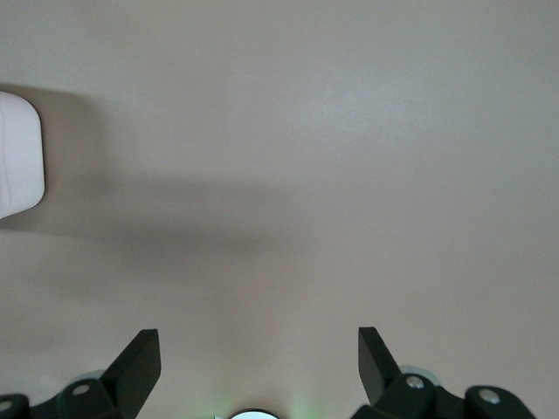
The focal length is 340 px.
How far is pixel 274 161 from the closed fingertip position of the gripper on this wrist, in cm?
43.7

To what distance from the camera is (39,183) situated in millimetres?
571

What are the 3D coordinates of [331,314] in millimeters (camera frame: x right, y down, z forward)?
(93, 195, 632)

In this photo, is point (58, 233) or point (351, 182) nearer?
point (351, 182)

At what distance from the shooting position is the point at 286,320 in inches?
25.18

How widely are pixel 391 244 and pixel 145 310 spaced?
48.0cm

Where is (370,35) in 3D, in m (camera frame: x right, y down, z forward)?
(0.140, -0.276, 0.527)

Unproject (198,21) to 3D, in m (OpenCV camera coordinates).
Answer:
(-0.132, -0.302, 0.535)

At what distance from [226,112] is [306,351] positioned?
46.7cm

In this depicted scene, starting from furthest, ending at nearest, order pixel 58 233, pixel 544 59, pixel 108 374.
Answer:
pixel 58 233 > pixel 544 59 > pixel 108 374

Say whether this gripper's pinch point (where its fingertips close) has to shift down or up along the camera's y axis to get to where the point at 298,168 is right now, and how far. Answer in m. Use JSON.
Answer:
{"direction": "up", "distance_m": 0.131}

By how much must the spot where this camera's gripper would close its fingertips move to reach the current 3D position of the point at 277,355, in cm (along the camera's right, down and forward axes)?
(0.2, 22.3, 49.3)

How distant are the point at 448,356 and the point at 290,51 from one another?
24.43 inches

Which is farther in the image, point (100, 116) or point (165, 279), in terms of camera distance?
point (165, 279)

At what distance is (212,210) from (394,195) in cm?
31.7

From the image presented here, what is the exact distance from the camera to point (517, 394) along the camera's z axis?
0.647 m

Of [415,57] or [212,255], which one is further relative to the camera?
[212,255]

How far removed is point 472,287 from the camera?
0.606 m

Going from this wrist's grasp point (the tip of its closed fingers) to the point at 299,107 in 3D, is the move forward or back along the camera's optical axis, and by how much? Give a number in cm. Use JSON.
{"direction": "forward", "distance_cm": 39.2}

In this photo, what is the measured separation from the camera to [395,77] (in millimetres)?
538

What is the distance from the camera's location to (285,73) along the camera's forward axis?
0.545m

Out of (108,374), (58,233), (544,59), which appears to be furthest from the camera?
(58,233)

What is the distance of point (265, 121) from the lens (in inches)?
22.18

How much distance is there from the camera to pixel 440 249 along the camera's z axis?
0.595m

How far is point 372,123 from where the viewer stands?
0.555 meters

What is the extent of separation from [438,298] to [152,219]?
1.773 feet

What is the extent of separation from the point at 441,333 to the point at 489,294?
0.112 m
